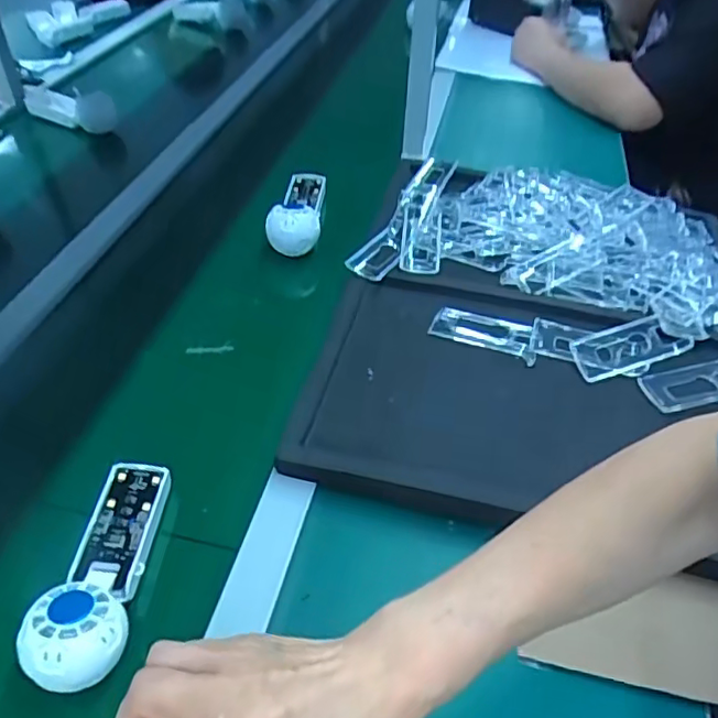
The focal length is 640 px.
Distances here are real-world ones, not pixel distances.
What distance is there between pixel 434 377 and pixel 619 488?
0.302 metres

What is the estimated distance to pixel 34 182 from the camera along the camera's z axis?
1215 millimetres

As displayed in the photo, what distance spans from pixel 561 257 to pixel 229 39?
1.377m

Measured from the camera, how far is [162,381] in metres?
0.667

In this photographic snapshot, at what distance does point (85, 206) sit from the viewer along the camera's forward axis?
4.248 ft

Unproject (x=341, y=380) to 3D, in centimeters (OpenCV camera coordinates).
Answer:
(-1.6, 2.1, 61.3)

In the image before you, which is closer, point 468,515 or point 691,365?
point 468,515

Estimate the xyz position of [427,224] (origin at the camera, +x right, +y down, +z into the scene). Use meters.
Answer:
(0.082, -0.160, 0.757)

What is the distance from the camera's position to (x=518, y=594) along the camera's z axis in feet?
0.989

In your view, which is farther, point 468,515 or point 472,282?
point 472,282

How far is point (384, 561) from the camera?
1.704 ft

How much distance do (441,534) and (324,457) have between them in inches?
4.45

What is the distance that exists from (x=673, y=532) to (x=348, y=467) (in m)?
0.256

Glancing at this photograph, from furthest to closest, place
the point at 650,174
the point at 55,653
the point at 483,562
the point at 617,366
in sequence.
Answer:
the point at 650,174
the point at 617,366
the point at 55,653
the point at 483,562

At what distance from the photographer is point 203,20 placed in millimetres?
1658

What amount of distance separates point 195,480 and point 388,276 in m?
0.311

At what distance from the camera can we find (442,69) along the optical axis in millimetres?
1297

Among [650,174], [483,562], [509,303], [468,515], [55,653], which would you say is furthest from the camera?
[650,174]

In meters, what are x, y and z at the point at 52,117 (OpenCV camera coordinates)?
(-0.538, -0.424, 1.111)

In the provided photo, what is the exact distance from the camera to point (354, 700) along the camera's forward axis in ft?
0.896

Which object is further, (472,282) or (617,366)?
(472,282)

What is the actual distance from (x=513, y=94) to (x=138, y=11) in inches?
48.33

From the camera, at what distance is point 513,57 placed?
128.7 centimetres
